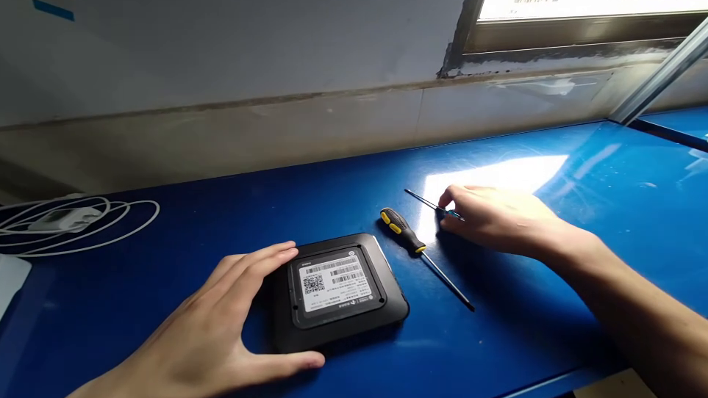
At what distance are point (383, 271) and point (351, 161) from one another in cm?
25.4

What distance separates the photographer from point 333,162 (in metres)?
0.400

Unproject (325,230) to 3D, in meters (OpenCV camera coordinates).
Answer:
(-0.034, 0.050, 0.288)

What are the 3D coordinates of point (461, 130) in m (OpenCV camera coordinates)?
(0.220, -0.186, 0.449)

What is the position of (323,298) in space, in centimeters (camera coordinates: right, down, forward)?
(-2.5, 11.1, 20.7)

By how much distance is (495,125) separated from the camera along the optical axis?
45.8 centimetres

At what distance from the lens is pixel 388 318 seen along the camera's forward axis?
0.644ft

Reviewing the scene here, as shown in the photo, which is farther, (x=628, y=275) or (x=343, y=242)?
(x=343, y=242)

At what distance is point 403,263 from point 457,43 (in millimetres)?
420

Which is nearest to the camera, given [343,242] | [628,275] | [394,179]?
[628,275]

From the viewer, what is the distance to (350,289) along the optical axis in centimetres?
21.2

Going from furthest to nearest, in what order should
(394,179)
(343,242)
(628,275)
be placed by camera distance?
(394,179)
(343,242)
(628,275)

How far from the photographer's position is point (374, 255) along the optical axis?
0.236 metres

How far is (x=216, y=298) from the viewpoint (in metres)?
0.182

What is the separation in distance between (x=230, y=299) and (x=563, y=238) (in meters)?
0.250

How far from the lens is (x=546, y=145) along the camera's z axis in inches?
16.24

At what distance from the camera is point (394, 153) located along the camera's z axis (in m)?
0.420

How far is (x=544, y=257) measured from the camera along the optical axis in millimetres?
172

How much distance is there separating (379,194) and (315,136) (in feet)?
0.542

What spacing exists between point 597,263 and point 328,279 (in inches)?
8.01

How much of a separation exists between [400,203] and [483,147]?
0.245 metres
